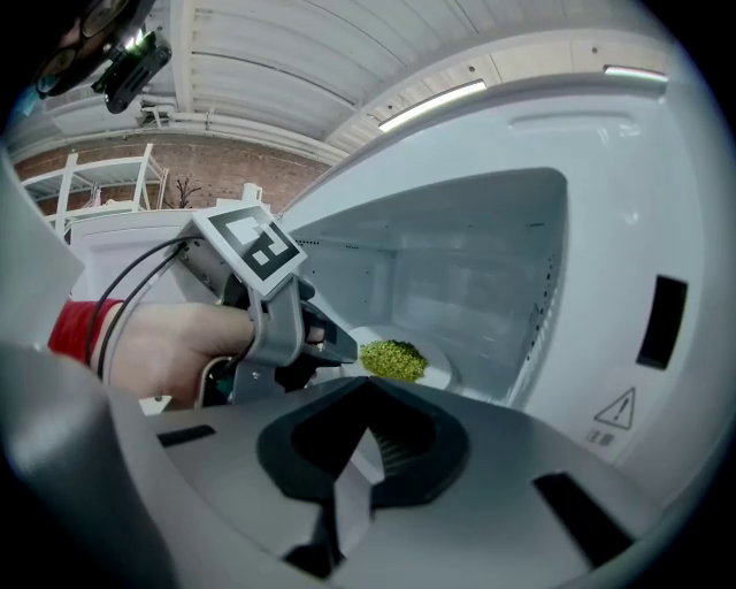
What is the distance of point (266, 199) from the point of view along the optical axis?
6.141 feet

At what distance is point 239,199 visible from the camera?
1671 millimetres

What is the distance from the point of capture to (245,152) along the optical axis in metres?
1.542

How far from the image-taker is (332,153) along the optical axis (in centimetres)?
193.3

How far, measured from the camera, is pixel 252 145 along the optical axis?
1563mm

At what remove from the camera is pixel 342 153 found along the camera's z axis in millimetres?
1960
